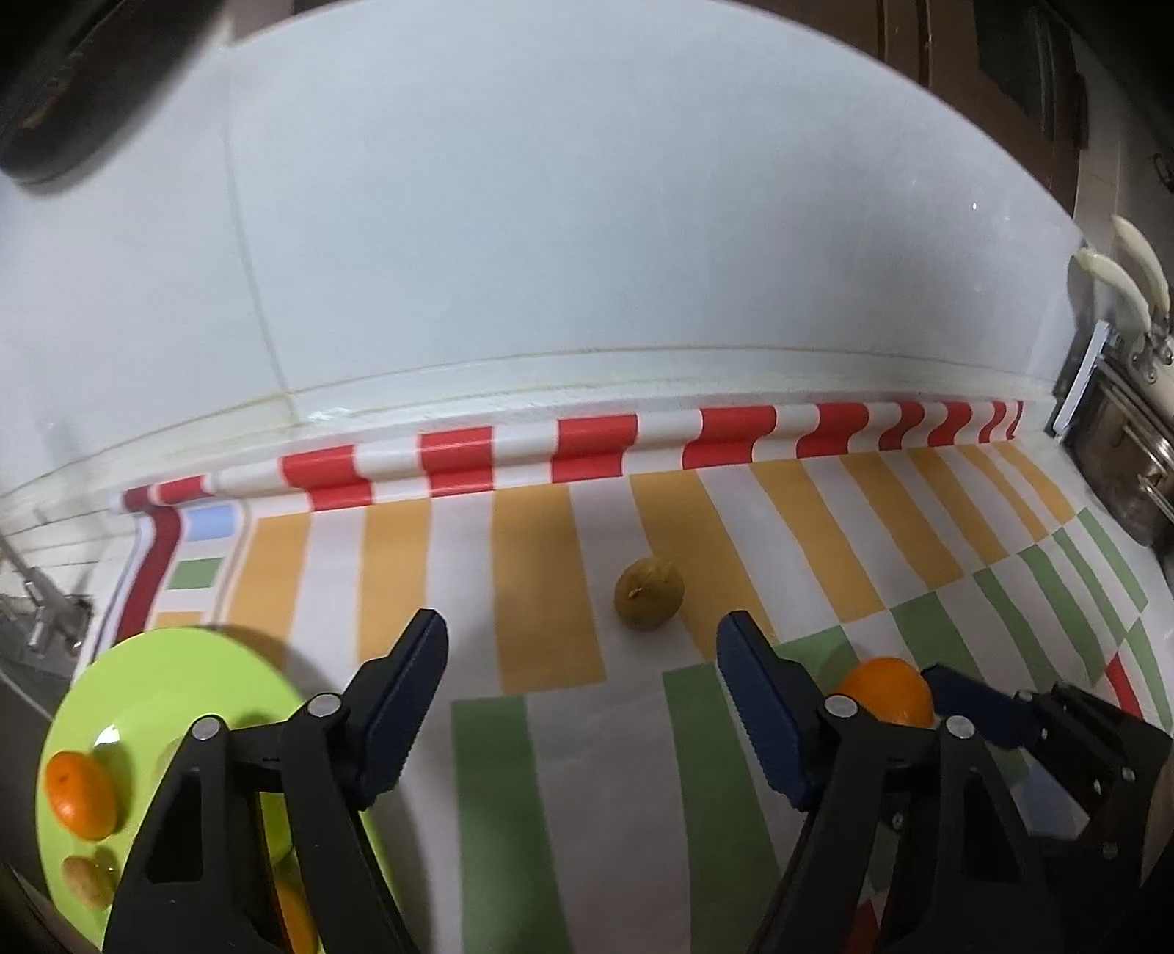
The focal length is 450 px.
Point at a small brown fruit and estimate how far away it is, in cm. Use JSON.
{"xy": [650, 591], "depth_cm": 16.0}
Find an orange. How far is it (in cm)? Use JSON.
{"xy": [882, 684], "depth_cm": 11.5}
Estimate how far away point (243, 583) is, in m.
0.178
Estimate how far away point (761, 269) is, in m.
0.191
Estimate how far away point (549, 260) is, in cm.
17.6
